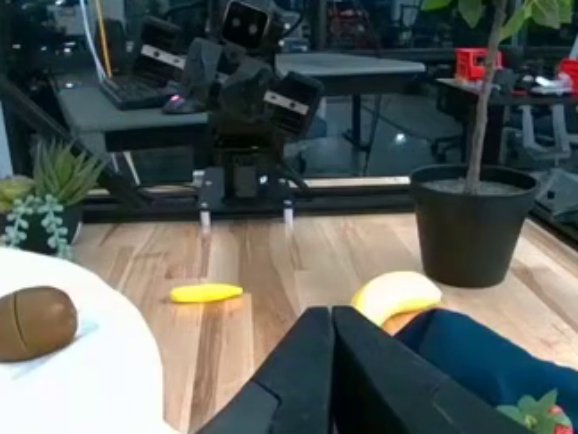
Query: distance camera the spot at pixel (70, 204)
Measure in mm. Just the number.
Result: 616
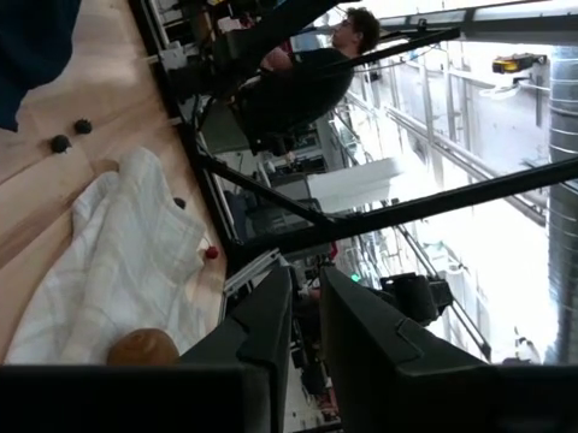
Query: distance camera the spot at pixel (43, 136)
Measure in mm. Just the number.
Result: 317
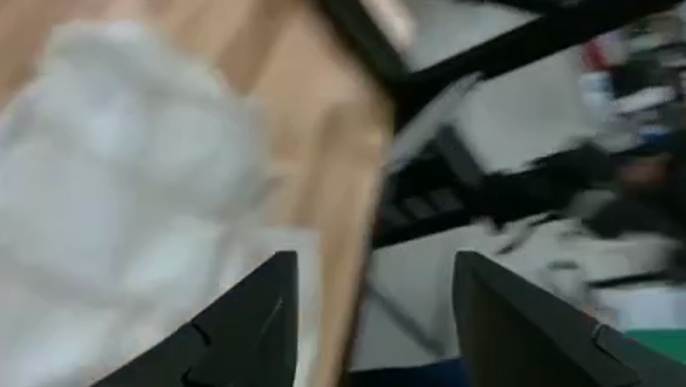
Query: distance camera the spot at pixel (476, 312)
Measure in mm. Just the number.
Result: 93
